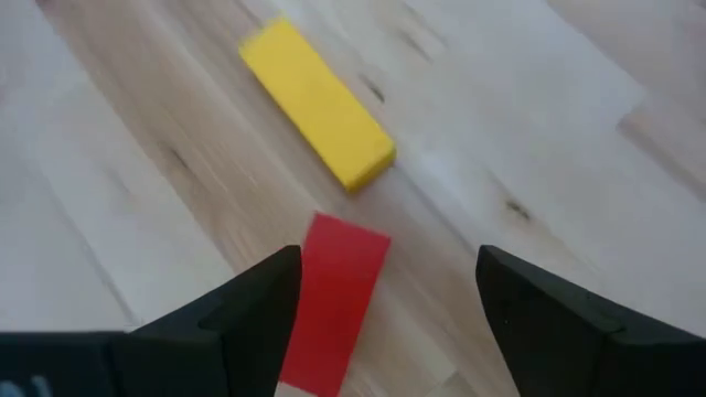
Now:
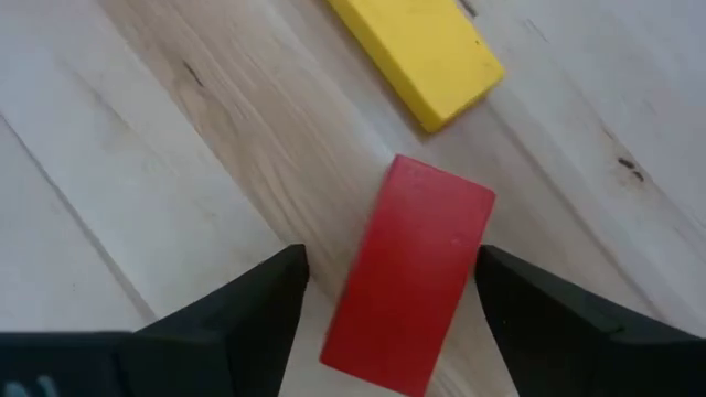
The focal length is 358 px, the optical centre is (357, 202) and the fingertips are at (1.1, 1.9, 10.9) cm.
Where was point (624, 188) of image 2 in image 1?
[513, 226]
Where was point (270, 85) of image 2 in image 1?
[232, 163]
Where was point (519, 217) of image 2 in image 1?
[428, 253]
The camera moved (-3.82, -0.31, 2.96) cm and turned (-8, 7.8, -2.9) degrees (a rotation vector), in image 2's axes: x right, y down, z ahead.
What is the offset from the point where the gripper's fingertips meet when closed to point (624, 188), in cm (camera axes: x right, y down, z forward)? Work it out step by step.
Match in image 1: (513, 226)
Lens distortion: small
Corrected for the turn = (513, 226) rotated by (8, -7.8, 2.9) degrees = (458, 182)
Shift in x = 458 - 624 = -166 px
Pixels from centre = 458 - 357 = 101 px
Depth = (focal length * move right - pixels from centre * move ahead) / shift = (358 * (-3.82) - 101 * 2.96) / (-166) = (-1367.56 - 298.96) / (-166) = -1666.52 / (-166) = 10.0 cm
Right of the camera = (x - centre x) * depth / focal length = (624 - 357) * 10.0 / 358 = 7.5 cm
Down from the camera = (y - centre y) * depth / focal length = (188 - 202) * 10.0 / 358 = -0.4 cm
From the fingertips = (right, down, depth) - fingertips = (7.5, -0.4, 10.0) - (1.1, 1.9, 10.9) = (6.4, -2.3, -0.9) cm
Between the fingers? no
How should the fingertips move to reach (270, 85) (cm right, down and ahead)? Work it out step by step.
Match in image 1: (232, 163)
Lens distortion: small
Corrected for the turn = (232, 163) rotated by (8, -7.8, 2.9) degrees = (173, 99)
Shift in x = 173 - 270 = -97 px
Pixels from centre = 173 - 357 = -184 px
Depth = (focal length * move right - pixels from centre * move ahead) / shift = (358 * (-3.82) - (-184) * 2.96) / (-97) = (-1367.56 - (-544.64)) / (-97) = -822.92 / (-97) = 8.5 cm
Right of the camera = (x - centre x) * depth / focal length = (270 - 357) * 8.5 / 358 = -2.1 cm
Down from the camera = (y - centre y) * depth / focal length = (85 - 202) * 8.5 / 358 = -2.8 cm
From the fingertips = (right, down, depth) - fingertips = (-2.1, -2.8, 8.5) - (1.1, 1.9, 10.9) = (-3.2, -4.7, -2.4) cm
Between the fingers? no
